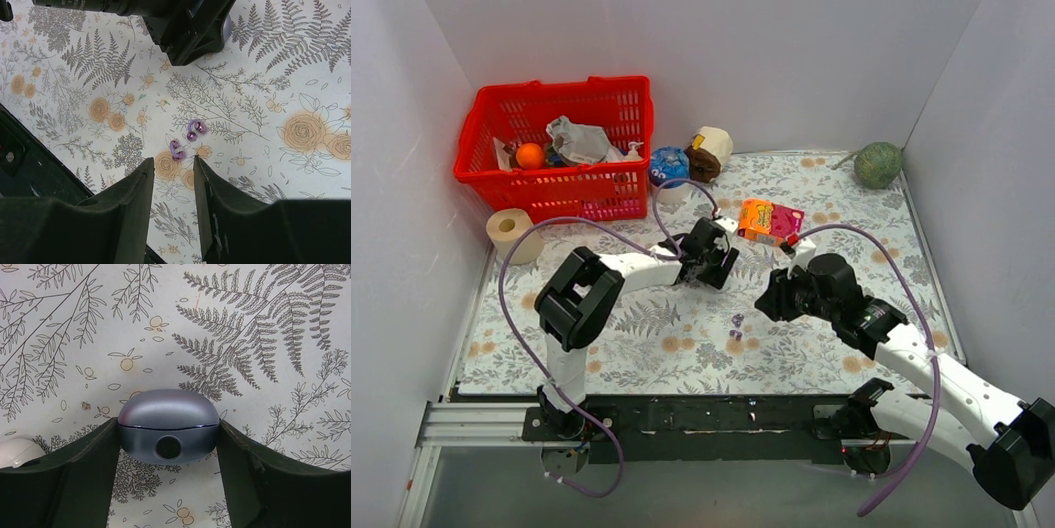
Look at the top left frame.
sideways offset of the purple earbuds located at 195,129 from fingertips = 2.6 cm to the right
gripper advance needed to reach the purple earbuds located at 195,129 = 10.8 cm
